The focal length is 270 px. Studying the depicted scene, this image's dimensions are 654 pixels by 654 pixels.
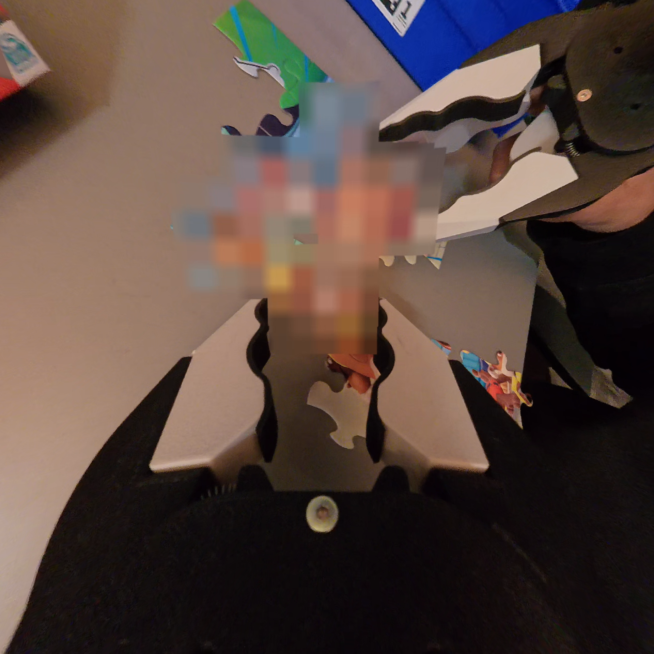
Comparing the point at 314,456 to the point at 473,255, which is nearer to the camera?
the point at 314,456

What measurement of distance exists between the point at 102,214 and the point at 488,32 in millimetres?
315

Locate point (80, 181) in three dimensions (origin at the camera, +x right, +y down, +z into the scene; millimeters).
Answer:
(-121, -72, 135)

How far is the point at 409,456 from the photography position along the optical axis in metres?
0.066

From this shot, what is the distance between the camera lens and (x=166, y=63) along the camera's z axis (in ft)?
0.541

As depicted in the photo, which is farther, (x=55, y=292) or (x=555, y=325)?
(x=555, y=325)

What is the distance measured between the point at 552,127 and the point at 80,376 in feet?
0.927

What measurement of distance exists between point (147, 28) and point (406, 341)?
9.34 inches

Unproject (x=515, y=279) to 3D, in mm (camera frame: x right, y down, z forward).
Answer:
(199, -50, 290)

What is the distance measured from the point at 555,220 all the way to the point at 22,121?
0.323 m

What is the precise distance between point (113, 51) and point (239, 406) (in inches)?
8.40

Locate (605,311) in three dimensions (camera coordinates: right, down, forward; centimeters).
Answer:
(26.8, -1.5, 26.4)

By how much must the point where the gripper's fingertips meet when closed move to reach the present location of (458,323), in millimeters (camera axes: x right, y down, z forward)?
(115, 11, 87)

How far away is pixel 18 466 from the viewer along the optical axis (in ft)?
0.355

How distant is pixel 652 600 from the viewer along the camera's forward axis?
6.09 inches

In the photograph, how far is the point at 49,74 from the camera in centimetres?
13.7

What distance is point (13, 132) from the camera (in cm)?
12.7

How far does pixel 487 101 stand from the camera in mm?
157

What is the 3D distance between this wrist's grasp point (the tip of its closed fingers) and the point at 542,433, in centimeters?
23.7

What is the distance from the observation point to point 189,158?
0.528 feet

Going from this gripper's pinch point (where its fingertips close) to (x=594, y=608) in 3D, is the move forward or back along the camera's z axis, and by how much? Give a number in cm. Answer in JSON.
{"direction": "back", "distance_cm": 11.0}

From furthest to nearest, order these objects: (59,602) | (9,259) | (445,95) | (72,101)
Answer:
(445,95) → (72,101) → (9,259) → (59,602)

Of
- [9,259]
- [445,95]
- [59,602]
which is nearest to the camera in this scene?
[59,602]

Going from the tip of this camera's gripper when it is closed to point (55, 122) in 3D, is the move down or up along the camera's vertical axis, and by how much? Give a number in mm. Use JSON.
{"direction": "up", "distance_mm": 86}

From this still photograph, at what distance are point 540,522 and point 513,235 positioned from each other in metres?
0.331

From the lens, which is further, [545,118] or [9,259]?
[545,118]

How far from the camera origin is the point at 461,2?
0.709 ft
